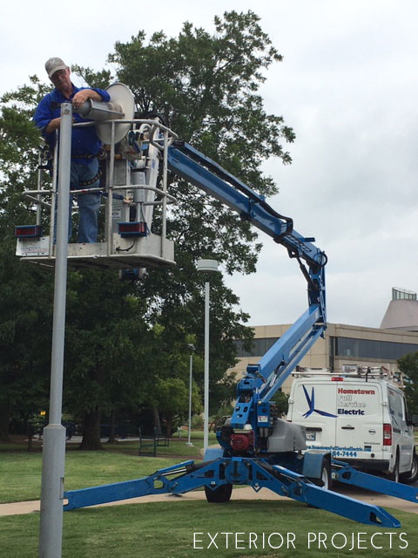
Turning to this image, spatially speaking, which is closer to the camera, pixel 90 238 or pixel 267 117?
pixel 90 238

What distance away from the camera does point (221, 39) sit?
34.6 metres

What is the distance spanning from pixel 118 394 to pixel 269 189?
36.4ft

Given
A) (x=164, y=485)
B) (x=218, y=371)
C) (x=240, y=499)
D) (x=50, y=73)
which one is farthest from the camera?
(x=218, y=371)

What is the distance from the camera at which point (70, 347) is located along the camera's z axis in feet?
98.7

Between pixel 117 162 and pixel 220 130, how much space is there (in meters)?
26.9

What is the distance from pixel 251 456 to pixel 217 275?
19830mm

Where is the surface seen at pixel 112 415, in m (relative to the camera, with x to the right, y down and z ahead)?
(-5.47, 7.74, 44.31)

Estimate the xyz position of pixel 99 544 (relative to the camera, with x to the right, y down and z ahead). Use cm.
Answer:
(-128, 312, 917)

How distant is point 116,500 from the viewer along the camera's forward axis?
11.5 metres

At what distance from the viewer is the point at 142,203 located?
309 inches

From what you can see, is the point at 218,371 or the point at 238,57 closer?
the point at 238,57

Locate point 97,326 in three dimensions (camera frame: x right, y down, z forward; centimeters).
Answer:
(-438, 187, 3075)

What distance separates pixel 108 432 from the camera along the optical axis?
54938 millimetres

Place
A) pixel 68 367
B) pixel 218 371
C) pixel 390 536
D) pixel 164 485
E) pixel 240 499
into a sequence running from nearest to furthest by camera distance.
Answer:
1. pixel 390 536
2. pixel 164 485
3. pixel 240 499
4. pixel 68 367
5. pixel 218 371

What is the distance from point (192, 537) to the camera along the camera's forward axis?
9.61m

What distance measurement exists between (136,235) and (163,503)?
25.1 ft

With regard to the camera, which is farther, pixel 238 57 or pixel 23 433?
pixel 23 433

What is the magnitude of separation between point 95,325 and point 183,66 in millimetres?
11804

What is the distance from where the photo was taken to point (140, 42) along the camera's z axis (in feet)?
110

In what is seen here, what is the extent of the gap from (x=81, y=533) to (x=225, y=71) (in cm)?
2752

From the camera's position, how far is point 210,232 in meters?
32.5

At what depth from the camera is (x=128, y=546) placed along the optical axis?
905 cm
